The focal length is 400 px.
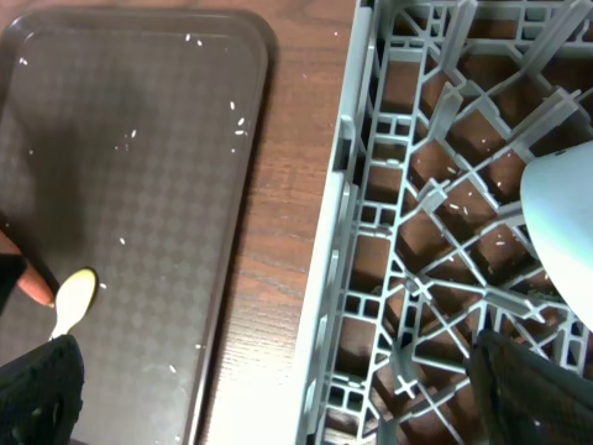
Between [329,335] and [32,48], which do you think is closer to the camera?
[329,335]

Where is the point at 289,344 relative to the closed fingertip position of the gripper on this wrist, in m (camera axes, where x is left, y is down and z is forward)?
(-0.001, 0.062, 0.222)

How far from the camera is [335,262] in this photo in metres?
0.24

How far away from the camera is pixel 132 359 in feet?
1.12

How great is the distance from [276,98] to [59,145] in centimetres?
22.2

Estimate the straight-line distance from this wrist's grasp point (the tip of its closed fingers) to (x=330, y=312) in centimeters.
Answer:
14.9

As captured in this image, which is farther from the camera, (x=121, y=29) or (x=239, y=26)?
(x=121, y=29)

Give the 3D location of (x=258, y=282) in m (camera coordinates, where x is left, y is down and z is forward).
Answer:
(0.031, 0.049, 0.326)

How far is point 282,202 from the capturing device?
32.8cm

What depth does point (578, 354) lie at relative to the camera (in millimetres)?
266

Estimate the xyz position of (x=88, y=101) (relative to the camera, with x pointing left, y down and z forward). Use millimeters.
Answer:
(203, -118, 376)

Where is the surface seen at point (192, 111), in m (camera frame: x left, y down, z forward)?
(0.093, -0.099, 0.351)

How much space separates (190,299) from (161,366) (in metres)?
0.06

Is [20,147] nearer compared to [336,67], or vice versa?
[336,67]

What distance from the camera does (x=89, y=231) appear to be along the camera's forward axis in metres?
0.36

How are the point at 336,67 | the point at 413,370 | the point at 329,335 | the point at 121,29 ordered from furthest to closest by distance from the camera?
the point at 121,29
the point at 336,67
the point at 413,370
the point at 329,335

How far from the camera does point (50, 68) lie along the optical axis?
39.0 cm

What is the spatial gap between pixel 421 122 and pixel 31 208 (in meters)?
0.37

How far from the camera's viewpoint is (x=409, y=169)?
30.3 centimetres

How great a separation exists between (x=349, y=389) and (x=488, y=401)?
0.727ft

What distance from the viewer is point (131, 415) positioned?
13.29 inches

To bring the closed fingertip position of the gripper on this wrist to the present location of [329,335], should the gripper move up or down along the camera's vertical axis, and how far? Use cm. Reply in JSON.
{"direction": "down", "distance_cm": 3.4}

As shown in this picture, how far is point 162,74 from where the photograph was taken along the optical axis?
0.36 m

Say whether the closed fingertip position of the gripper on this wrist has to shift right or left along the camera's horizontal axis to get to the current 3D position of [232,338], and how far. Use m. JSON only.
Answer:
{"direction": "left", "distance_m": 0.046}

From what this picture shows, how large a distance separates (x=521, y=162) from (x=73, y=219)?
0.38m

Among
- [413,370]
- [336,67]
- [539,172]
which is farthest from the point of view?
[336,67]

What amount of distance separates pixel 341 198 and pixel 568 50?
0.662 feet
